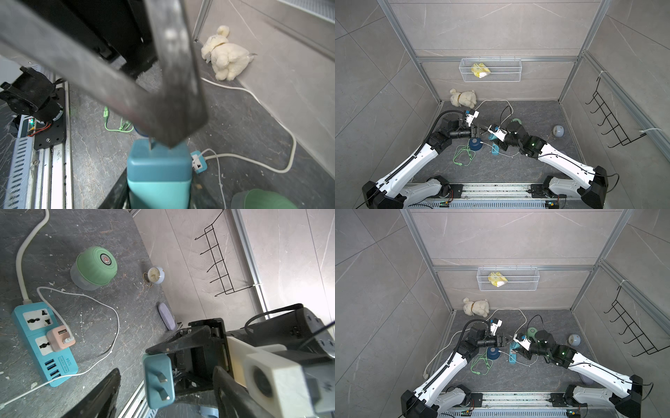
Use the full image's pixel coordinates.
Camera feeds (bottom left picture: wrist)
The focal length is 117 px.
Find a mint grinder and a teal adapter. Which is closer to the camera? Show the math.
Mint grinder: at (94, 266), depth ≈ 28.0 cm
Teal adapter: at (158, 381), depth ≈ 12.0 cm
Compare the depths: 12.0 < 28.0
Closer: teal adapter
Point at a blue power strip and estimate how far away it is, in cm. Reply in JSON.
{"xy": [45, 344], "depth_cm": 22.8}
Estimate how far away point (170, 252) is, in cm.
71.1
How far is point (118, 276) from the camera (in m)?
0.468
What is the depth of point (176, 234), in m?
0.666
